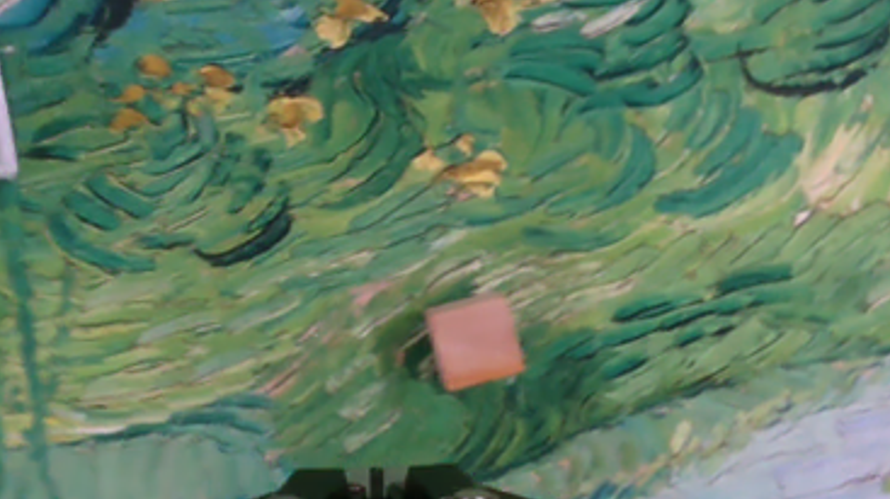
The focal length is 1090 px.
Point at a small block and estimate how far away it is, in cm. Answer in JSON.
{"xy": [476, 340], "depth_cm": 41.7}
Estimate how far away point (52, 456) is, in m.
0.437
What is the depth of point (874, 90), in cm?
45.8
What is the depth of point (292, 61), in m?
0.445
